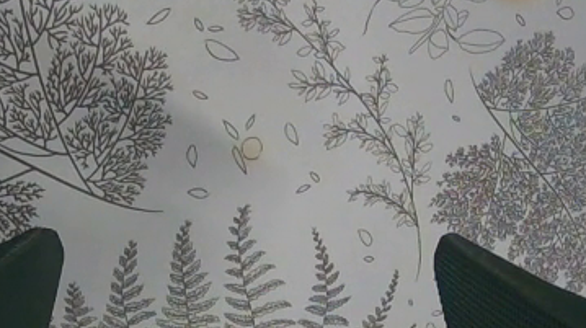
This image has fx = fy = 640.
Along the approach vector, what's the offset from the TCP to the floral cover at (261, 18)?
7 centimeters.
